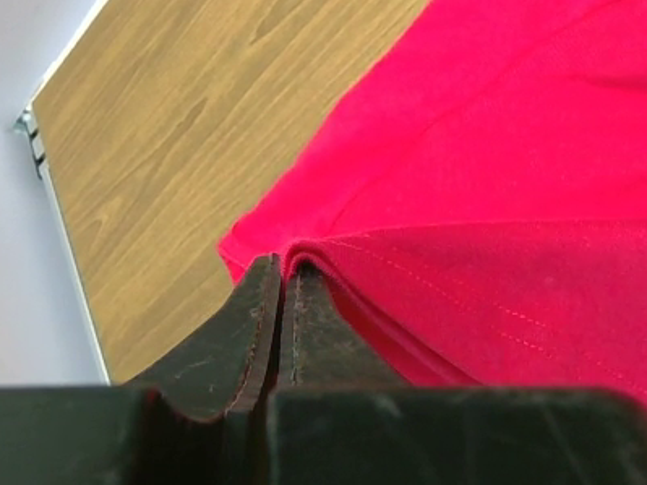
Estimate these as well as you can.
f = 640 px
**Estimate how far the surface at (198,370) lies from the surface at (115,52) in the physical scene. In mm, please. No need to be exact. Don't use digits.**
four hundred fifty-one millimetres

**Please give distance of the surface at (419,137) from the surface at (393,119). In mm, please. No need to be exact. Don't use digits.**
sixteen millimetres

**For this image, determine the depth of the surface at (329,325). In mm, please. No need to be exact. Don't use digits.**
one hundred one millimetres

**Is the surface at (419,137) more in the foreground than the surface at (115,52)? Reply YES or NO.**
YES

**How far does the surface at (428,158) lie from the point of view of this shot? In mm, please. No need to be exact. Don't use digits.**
three hundred millimetres

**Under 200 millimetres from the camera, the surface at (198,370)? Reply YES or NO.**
YES

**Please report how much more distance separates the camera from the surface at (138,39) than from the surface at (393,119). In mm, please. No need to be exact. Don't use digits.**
one hundred fifty-two millimetres

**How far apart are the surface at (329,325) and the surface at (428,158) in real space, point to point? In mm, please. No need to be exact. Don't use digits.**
two hundred eleven millimetres

